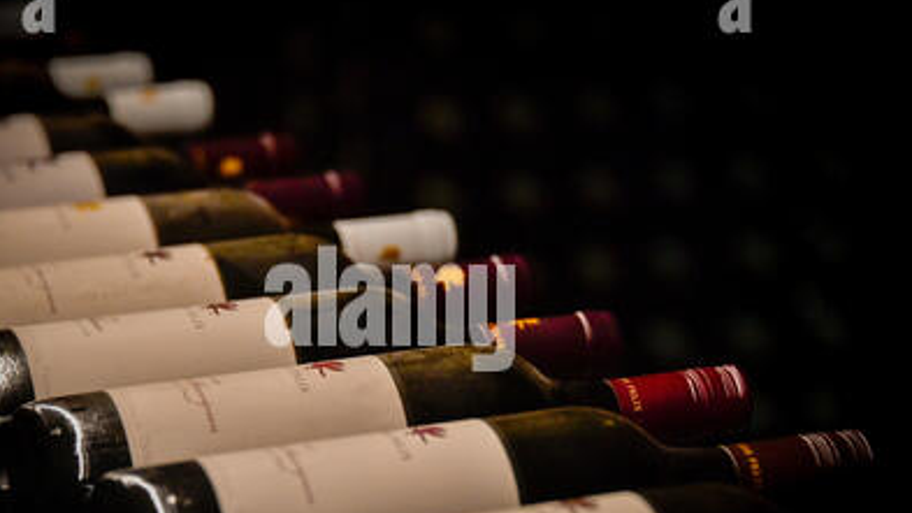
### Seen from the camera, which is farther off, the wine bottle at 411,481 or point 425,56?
Point 425,56

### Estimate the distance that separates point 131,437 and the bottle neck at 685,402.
217 mm

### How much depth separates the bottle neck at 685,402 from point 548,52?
229 mm

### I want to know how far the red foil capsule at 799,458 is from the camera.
941 mm

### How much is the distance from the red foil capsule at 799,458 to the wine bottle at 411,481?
148 mm

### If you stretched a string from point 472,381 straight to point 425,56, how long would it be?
385 mm

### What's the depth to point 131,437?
936 mm

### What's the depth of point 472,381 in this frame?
984 mm

